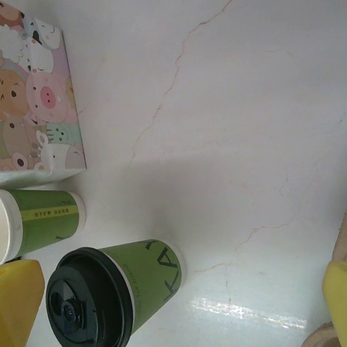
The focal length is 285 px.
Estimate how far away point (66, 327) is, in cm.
22.3
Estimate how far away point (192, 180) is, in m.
0.298
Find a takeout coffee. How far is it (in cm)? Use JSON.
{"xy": [114, 291], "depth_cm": 21.0}
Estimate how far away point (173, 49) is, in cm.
30.6
